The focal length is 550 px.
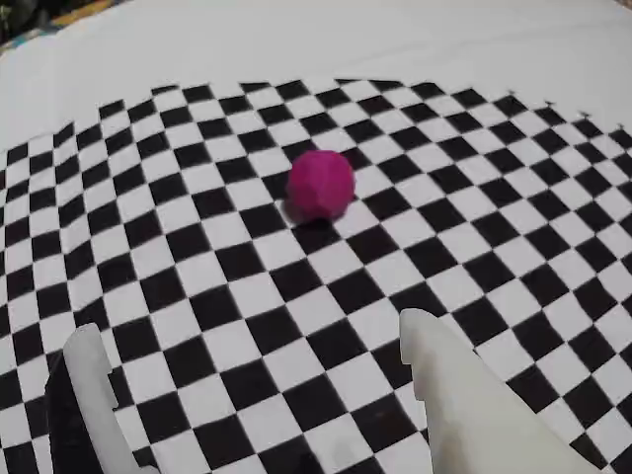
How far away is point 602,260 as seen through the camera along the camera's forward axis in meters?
0.254

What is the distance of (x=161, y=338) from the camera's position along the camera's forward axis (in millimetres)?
221

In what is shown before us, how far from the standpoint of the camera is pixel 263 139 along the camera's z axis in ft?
1.025

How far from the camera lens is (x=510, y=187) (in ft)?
0.946

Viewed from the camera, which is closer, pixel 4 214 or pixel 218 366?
pixel 218 366

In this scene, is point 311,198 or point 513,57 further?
point 513,57

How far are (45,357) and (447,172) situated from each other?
234mm

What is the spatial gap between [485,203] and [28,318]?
247 mm

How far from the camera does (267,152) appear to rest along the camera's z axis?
0.304 m

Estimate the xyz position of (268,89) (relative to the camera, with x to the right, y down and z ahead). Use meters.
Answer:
(-0.058, -0.096, 0.347)

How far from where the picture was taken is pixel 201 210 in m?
0.268

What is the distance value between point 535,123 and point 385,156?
0.350ft

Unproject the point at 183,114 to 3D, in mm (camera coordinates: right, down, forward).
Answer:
(-108, -75, 320)

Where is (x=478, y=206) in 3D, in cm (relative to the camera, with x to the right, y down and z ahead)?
(6.4, -1.4, 27.7)

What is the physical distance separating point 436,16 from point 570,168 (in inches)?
7.95

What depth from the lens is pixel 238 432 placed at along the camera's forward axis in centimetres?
19.5

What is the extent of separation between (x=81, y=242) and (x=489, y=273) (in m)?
0.210

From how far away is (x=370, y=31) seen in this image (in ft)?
1.321

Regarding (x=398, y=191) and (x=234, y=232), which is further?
(x=398, y=191)

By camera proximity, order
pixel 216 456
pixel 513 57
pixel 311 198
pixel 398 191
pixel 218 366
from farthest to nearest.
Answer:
pixel 513 57, pixel 398 191, pixel 311 198, pixel 218 366, pixel 216 456

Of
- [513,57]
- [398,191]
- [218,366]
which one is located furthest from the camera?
[513,57]

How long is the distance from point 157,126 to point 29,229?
105mm

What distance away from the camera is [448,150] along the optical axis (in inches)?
12.09
